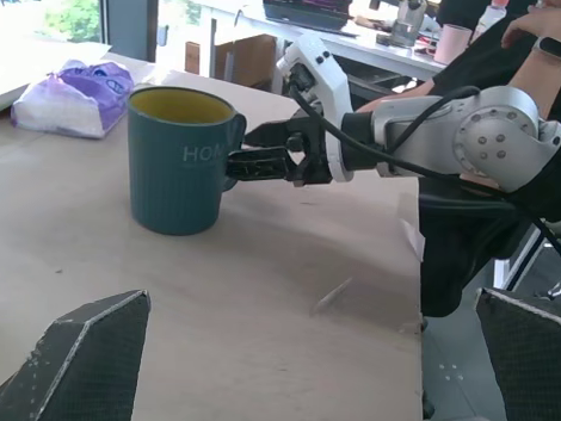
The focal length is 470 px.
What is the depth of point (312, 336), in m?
0.31
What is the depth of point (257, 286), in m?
0.34
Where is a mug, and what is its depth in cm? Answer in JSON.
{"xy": [184, 131], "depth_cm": 33.0}
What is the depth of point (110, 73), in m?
0.53
